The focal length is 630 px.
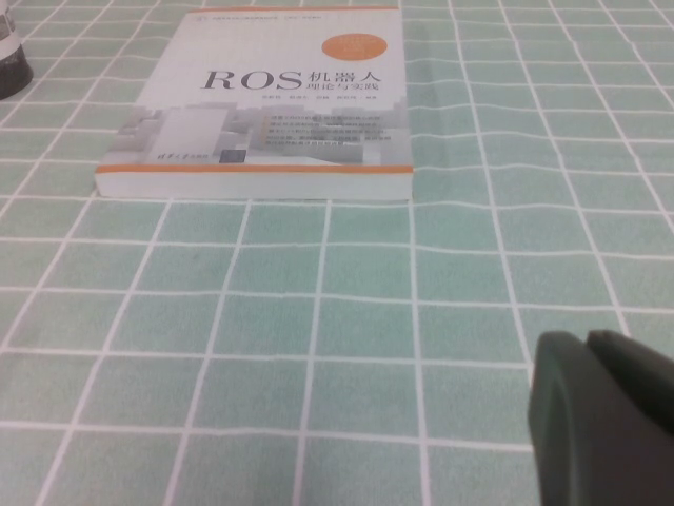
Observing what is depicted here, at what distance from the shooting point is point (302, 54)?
493 mm

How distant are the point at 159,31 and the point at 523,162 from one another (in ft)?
1.18

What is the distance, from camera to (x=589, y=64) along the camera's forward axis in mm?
510

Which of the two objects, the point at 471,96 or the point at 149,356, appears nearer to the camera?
the point at 149,356

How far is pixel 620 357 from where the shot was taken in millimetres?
100

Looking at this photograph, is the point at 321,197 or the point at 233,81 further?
the point at 233,81

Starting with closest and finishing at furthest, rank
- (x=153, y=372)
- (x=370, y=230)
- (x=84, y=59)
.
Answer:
(x=153, y=372) → (x=370, y=230) → (x=84, y=59)

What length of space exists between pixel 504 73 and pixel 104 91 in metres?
0.31

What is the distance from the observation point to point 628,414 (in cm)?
8.4

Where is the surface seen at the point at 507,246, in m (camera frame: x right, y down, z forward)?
(0.096, -0.008, 0.343)

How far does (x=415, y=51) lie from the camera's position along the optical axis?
537 millimetres

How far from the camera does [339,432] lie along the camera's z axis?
0.843ft

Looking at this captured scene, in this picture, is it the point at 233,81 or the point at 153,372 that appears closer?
the point at 153,372

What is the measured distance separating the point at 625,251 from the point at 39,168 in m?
0.35

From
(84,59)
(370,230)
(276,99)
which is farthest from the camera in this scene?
(84,59)

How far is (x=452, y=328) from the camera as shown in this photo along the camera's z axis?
0.30 m

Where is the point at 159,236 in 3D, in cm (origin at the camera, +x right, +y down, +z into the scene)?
(-9.4, -1.3, 35.5)

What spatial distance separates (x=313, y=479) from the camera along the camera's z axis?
242 mm

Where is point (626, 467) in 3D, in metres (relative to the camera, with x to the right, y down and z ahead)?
(0.033, 0.023, 0.071)

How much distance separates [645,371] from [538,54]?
48.6cm

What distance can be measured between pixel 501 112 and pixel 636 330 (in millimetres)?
210

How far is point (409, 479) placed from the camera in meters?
0.24

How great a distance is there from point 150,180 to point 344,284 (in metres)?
0.14
